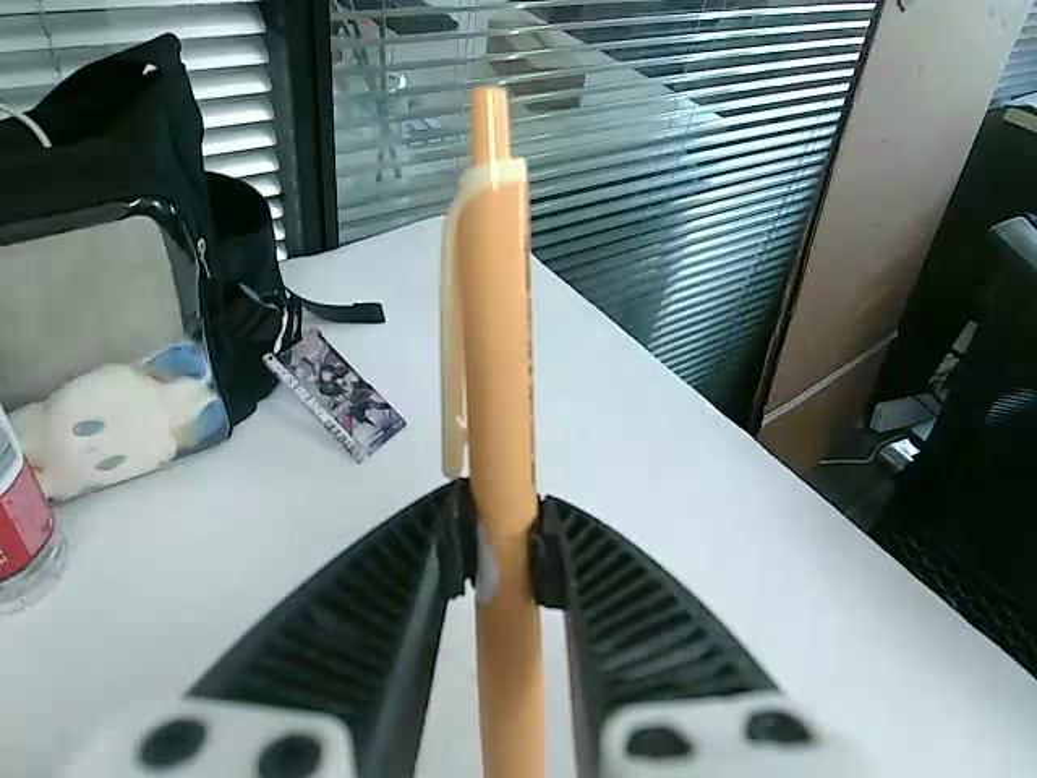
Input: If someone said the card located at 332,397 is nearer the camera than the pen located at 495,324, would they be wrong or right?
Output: wrong
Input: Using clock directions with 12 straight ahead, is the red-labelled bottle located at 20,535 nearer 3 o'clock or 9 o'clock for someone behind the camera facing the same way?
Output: 9 o'clock
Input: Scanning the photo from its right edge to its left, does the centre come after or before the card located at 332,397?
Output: before
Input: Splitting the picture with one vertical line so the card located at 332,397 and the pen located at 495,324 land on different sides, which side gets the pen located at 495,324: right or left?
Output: right
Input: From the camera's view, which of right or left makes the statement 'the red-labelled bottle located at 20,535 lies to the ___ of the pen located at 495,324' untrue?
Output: right
